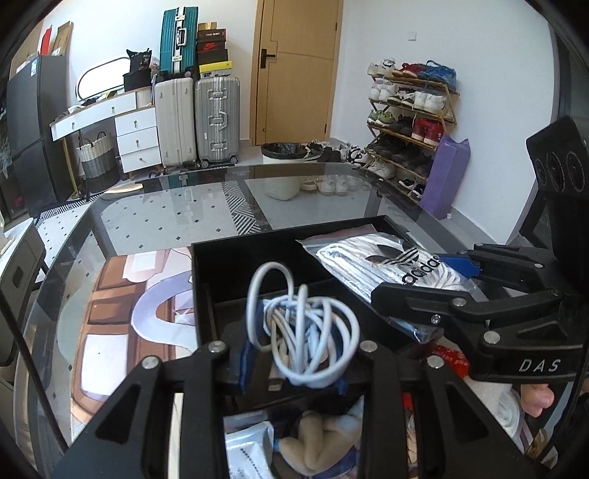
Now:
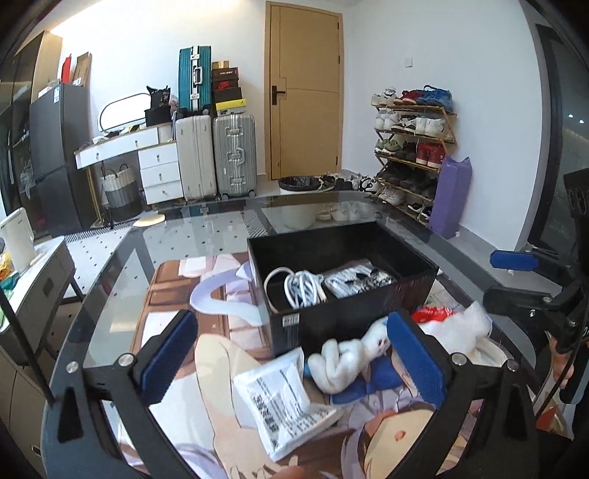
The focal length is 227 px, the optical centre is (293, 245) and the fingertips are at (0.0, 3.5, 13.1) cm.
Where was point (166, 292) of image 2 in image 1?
[107, 303]
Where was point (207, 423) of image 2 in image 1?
out of view
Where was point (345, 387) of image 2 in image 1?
[329, 466]
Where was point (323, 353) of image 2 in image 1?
[300, 434]
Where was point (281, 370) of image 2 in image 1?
[242, 449]
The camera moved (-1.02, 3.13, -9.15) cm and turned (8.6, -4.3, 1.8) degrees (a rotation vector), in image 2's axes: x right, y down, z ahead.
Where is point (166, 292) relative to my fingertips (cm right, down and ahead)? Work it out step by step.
In image 1: (107, 303)
Lens distortion: too large to triangulate
Depth by eye: about 26.8 cm
Right of the camera: about -17.2 cm
Down from the camera: about 6.4 cm
Offset = (right, down, depth) - fingertips = (-17.2, 6.4, 26.8) - (0.0, 3.5, 13.1) = (-17.2, 2.9, 13.7) cm
Is that point where the fingertips would close? no
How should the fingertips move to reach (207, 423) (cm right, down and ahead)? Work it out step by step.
In image 1: out of view, so can't triangulate
Depth by eye: about 13.1 cm
Right of the camera: about -6.9 cm
Down from the camera: about 14.4 cm
Offset = (right, down, depth) - fingertips = (-6.9, 14.4, 13.1) - (0.0, 3.5, 13.1) = (-6.9, 10.9, 0.0) cm
Is that point where the fingertips would close? no
